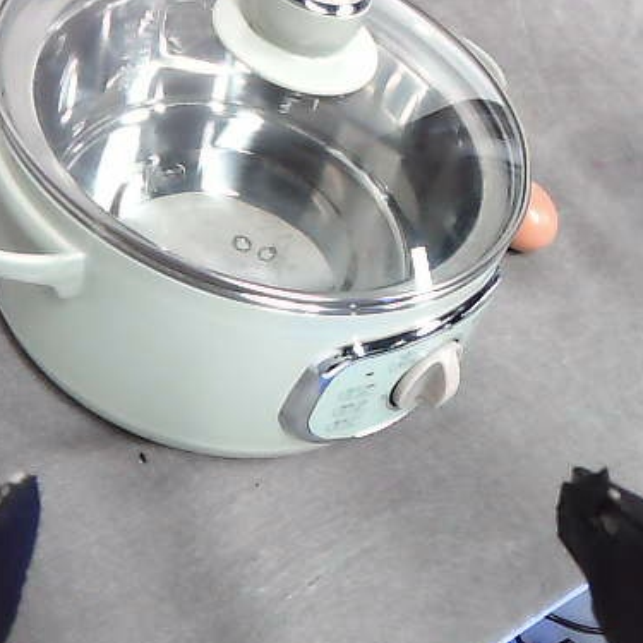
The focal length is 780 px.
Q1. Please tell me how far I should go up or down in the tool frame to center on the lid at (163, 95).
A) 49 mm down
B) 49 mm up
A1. B) 49 mm up

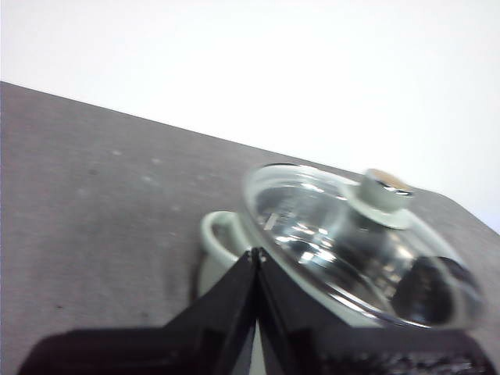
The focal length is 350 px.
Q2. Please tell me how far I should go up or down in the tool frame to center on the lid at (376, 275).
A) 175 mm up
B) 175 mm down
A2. B) 175 mm down

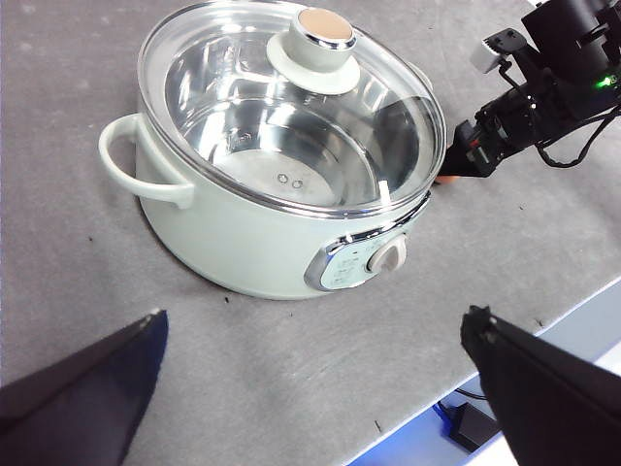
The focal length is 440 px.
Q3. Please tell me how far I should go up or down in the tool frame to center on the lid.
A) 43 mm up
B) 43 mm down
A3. A) 43 mm up

